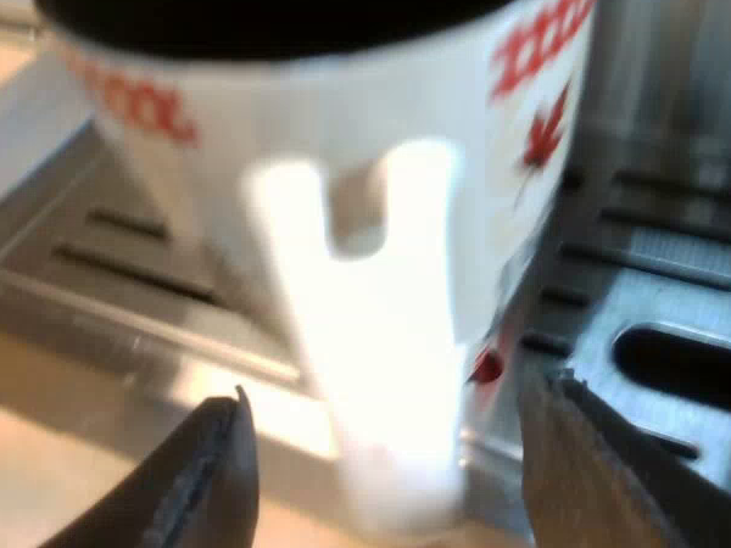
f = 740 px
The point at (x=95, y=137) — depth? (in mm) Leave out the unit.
258
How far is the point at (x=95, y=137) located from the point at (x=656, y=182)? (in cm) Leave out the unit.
18.2
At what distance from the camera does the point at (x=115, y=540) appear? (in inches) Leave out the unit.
3.1
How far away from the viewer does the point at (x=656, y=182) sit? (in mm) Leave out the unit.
217
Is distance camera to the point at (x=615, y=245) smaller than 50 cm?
Yes.
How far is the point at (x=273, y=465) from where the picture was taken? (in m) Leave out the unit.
0.176
